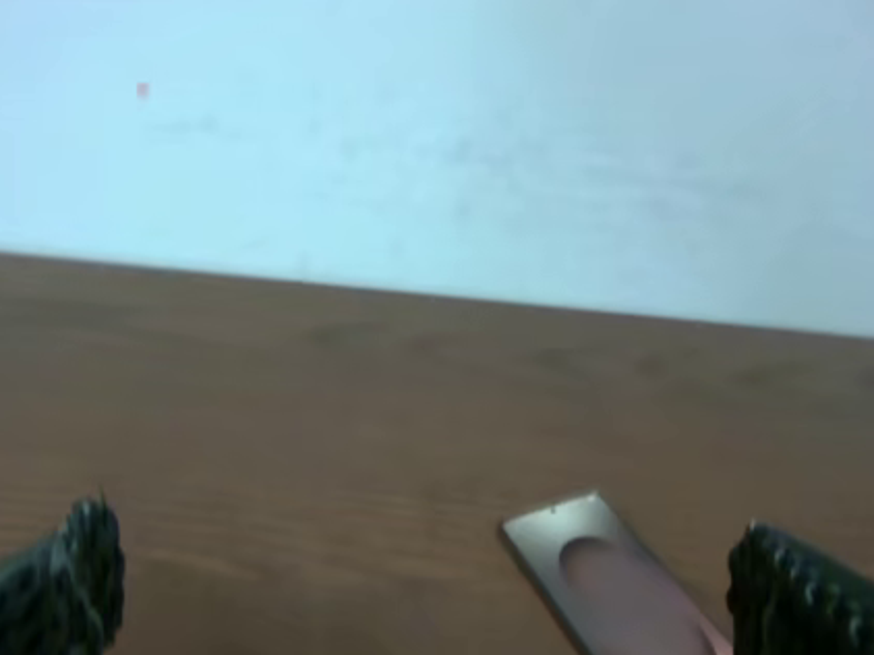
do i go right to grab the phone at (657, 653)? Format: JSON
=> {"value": true}
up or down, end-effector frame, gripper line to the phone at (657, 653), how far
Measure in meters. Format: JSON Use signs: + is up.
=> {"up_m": -0.23}
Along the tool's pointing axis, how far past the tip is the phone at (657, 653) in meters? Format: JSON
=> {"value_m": 0.16}
